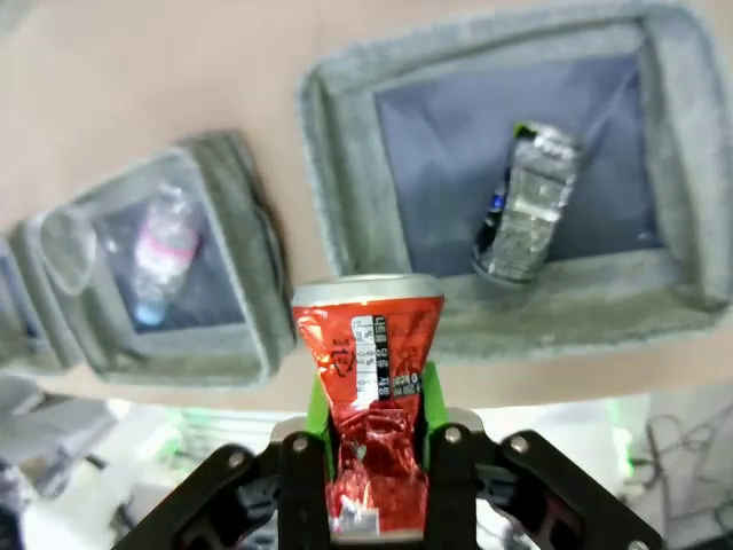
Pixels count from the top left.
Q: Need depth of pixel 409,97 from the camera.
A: The estimated depth of pixel 409,97 from the camera is 295 millimeters.
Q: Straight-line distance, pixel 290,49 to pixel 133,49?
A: Measured point to point, pixel 290,49 and pixel 133,49 are 187 millimeters apart.
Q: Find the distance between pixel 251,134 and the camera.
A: The camera depth at pixel 251,134 is 349 millimeters.
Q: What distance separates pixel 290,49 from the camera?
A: The camera depth at pixel 290,49 is 311 millimeters.
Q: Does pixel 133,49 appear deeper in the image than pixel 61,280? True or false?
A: false
